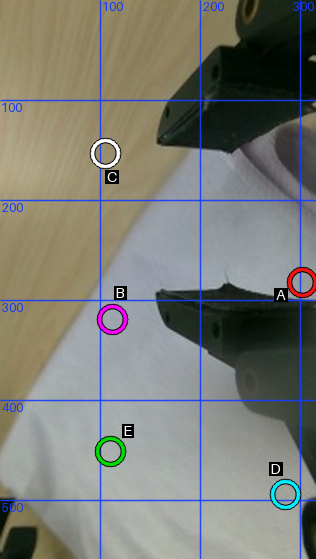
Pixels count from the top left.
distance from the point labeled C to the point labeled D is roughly 203mm
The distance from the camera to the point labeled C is 217mm.
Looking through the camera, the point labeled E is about 271mm away.
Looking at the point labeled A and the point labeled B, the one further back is the point labeled B.
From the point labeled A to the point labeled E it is 197mm.
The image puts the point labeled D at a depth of 186mm.
